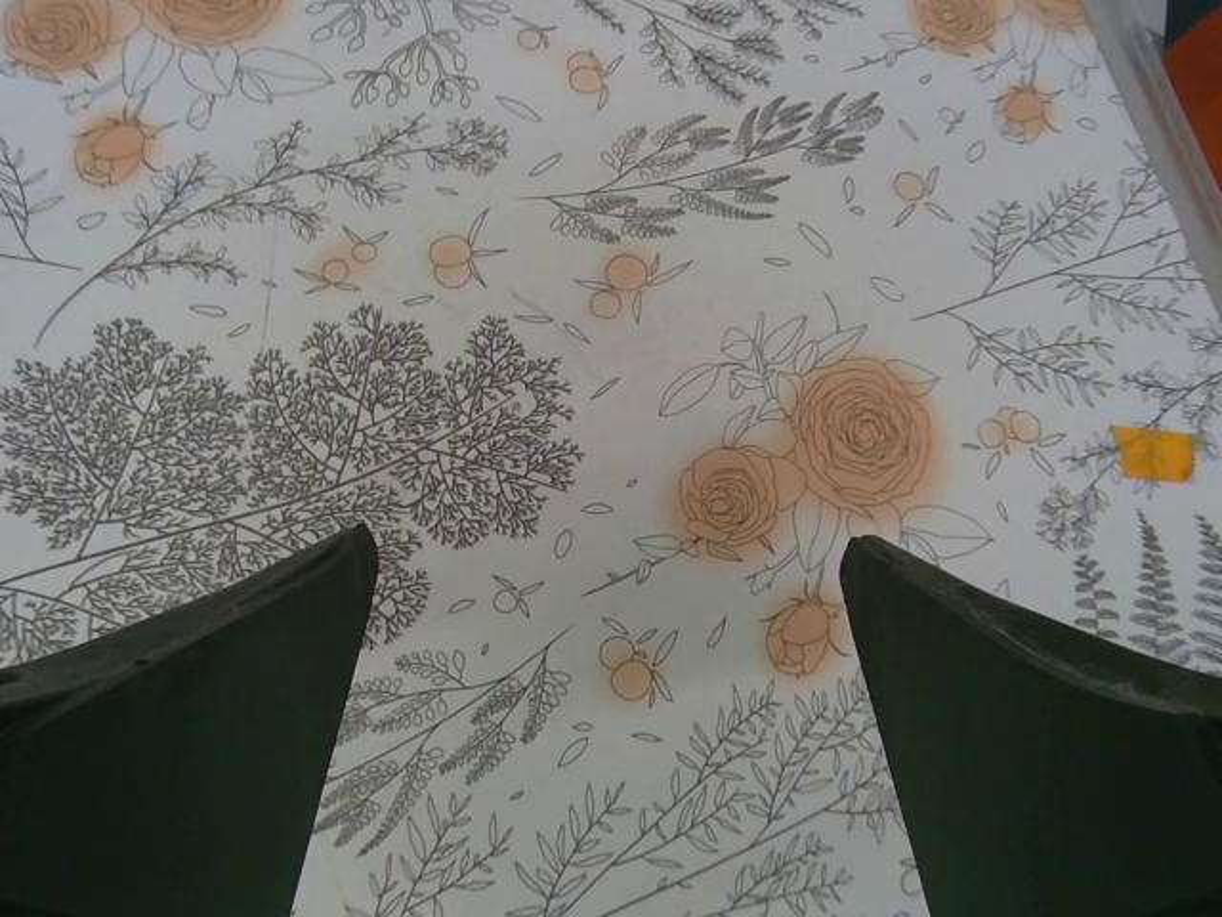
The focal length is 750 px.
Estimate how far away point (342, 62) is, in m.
0.208
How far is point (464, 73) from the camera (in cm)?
21.1
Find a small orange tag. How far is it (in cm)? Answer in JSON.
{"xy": [1156, 453], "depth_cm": 21.3}
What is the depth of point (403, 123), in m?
0.206
